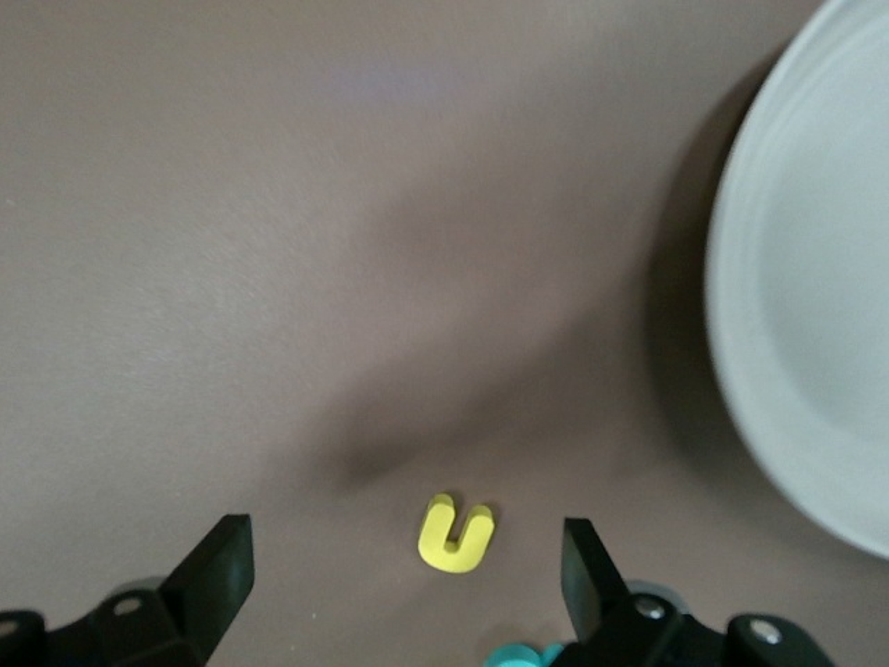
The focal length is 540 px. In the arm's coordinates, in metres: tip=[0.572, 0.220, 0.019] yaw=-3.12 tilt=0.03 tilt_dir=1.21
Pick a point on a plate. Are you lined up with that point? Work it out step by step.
Plate: pixel (798, 246)
Going straight down, the gripper lands at: (417, 492)
Gap right in the picture ≈ 0.124 m
Gap up in the picture ≈ 0.084 m
Picture right, in the arm's axes = (cos(yaw), sin(yaw)) = (cos(-3.12), sin(-3.12)) = (-1.000, -0.022)
Picture up, in the arm's axes = (-sin(yaw), cos(yaw)) = (0.022, -1.000)
Move = gap right × picture right + gap up × picture up = 0.124 × (-1.000, -0.022) + 0.084 × (0.022, -1.000) = (-0.122, -0.087) m
Target = tip + move = (0.572, 0.220) + (-0.122, -0.087) = (0.450, 0.133) m
Distance to move = √((-0.122)² + (-0.087)²) = 0.150 m
Lined up (within 0.02 m)? 0.150 ≥ 0.02, so no
